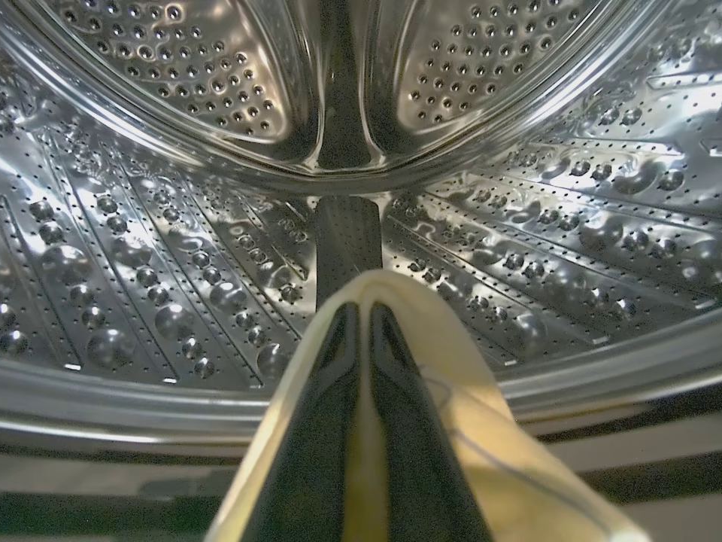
> What's the depth of the spot at pixel x=145, y=89 in this frame? (in centimeters) Just the number.
26.6
> i need the depth for the spot at pixel x=62, y=329
(in centimeters) Just the number.
18.6
> Which is closer: the spot at pixel x=15, y=205, the spot at pixel x=125, y=95?
spot at pixel x=15, y=205
> Camera distance of the spot at pixel x=474, y=256? (in centimeters) Just the number.
25.1
